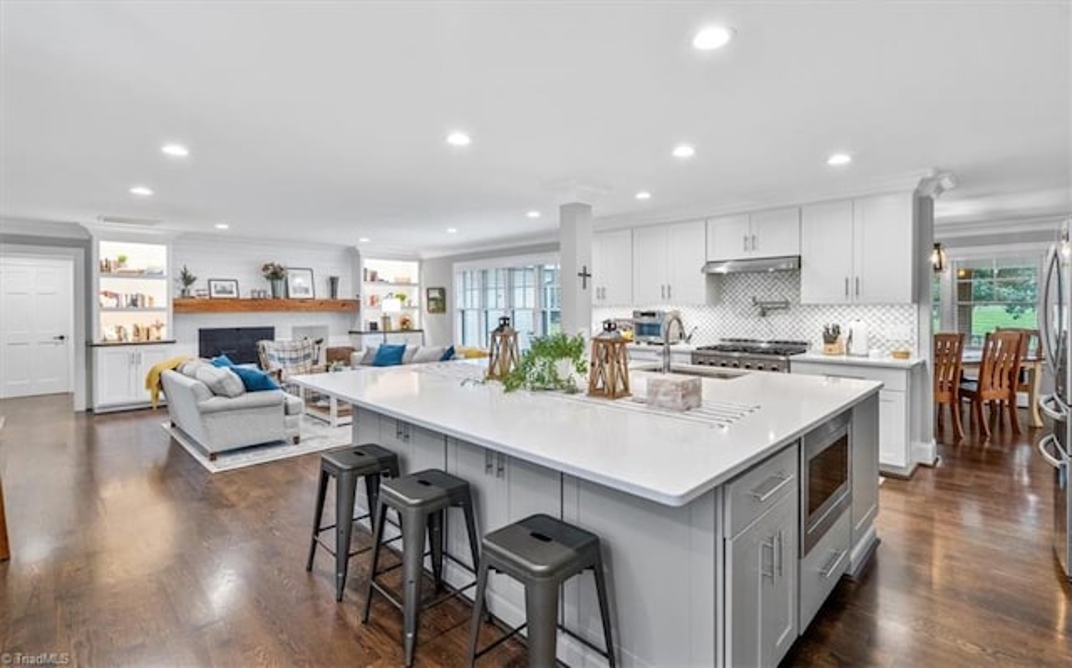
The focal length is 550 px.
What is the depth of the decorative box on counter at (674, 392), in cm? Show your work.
Opposite edges: (646, 389), (701, 394)
True size ≈ 23.3 cm
Apparent size = √((701 − 646)² + (394 − 389)²) = 55 px
Distance = focal length × true size ÷ apparent size = 550 × 23.3 ÷ 55 = 233.0 cm
